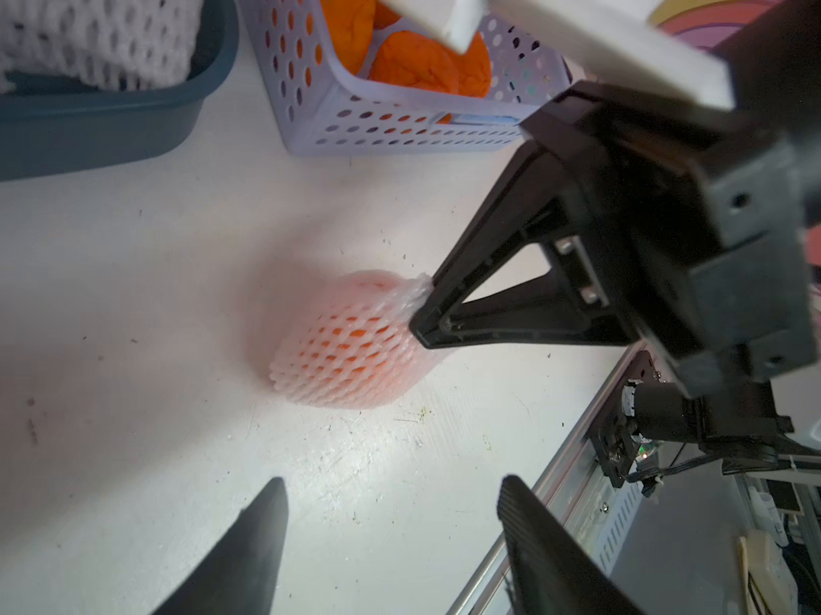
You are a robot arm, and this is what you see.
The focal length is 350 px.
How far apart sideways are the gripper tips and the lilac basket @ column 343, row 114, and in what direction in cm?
The left/right gap between the gripper fingers and the lilac basket measures 2.8cm to the left.
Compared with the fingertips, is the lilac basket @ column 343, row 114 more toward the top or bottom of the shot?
The lilac basket @ column 343, row 114 is closer to the top edge than the fingertips.
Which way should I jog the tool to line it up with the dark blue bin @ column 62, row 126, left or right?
To center on the dark blue bin, the arm must translate left.
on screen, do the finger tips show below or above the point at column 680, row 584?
In the picture, the finger tips are above the point at column 680, row 584.
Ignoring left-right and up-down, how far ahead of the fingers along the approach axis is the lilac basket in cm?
The along-axis distance from the fingertips to the lilac basket works out to 15.0cm.
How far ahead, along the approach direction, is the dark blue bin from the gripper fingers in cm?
The fingertips would come level with the dark blue bin after a forward move of 6.6cm.
